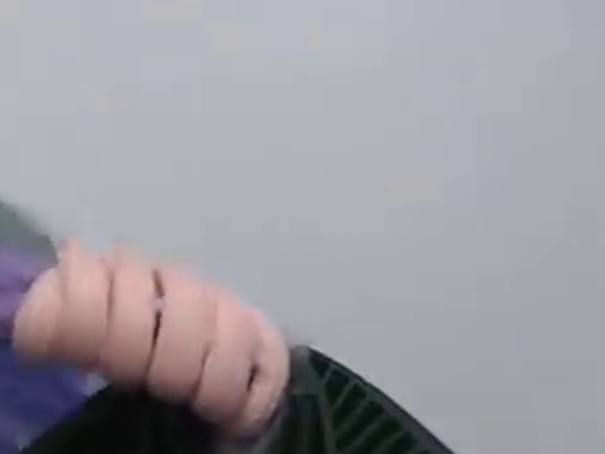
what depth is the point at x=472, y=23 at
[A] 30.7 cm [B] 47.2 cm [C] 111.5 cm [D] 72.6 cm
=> [B]
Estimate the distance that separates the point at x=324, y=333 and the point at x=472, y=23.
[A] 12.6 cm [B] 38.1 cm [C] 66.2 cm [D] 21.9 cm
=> [D]
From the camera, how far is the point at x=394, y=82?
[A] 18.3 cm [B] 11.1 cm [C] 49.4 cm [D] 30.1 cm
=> [C]
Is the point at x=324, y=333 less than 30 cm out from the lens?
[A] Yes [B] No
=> [B]
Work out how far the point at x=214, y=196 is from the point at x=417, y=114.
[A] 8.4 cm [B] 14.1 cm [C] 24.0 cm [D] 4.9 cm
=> [B]
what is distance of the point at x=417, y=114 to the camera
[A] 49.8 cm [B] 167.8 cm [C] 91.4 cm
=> [A]
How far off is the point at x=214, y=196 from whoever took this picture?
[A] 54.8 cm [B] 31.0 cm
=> [A]
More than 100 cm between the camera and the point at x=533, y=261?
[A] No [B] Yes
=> [A]
